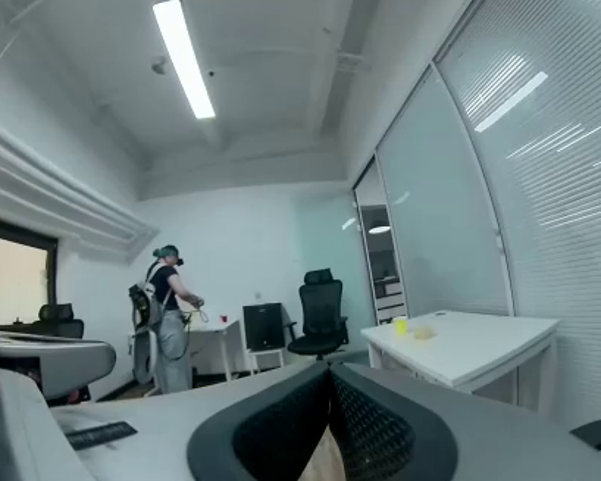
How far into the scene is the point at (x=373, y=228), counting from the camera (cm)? 290.1 centimetres
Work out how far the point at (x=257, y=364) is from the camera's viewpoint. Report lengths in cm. 247.7 centimetres
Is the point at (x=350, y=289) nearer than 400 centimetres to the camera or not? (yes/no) yes
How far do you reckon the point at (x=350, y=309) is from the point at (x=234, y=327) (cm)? 144.8 centimetres
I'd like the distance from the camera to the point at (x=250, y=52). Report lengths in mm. 1991 millimetres
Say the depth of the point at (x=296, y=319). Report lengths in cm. 255.4 centimetres
